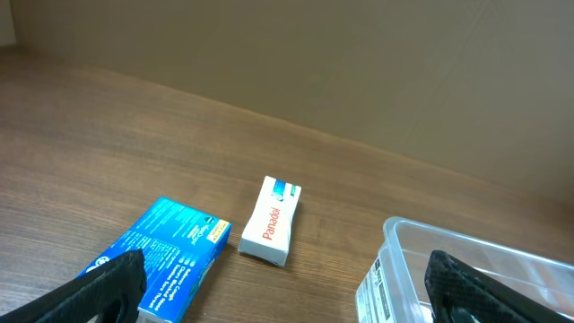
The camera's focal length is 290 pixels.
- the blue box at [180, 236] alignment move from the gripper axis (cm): left by 9.5 and down by 10.2
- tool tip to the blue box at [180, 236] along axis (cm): 13.3
